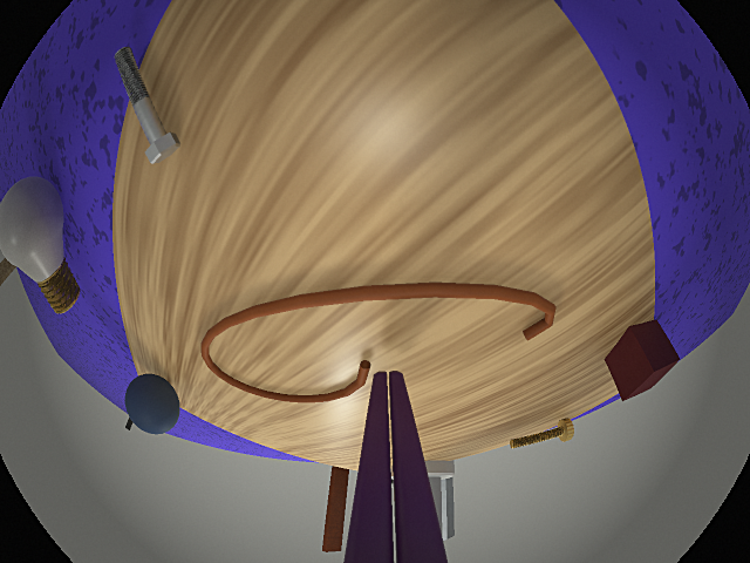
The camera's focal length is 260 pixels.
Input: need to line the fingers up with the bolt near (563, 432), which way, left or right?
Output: Should be right.
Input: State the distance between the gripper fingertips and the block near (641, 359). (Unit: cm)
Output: Close to 13.8 cm.
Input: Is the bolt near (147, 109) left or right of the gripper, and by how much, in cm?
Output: Around 6.7 cm left.
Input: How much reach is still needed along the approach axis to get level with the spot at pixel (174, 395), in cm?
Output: Close to 1.1 cm.
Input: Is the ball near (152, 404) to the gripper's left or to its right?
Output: Looks like left.
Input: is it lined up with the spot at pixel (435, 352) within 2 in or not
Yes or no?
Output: Yes
